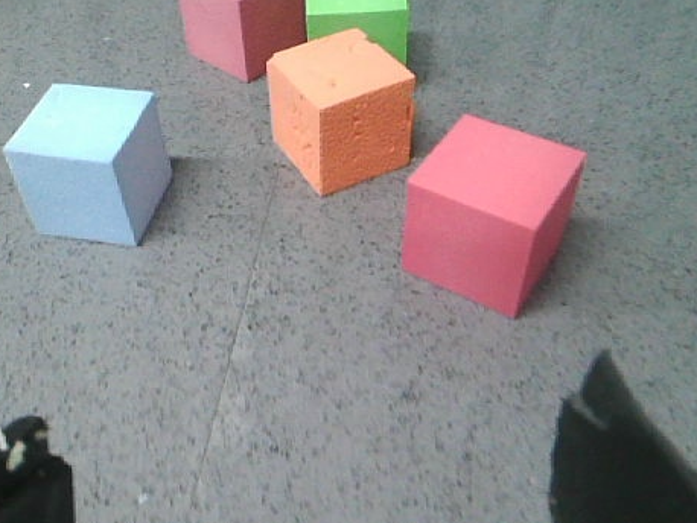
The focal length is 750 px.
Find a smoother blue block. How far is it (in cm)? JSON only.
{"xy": [87, 157], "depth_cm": 37.1}
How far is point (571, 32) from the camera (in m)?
0.532
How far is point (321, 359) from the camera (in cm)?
34.9
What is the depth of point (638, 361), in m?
0.339
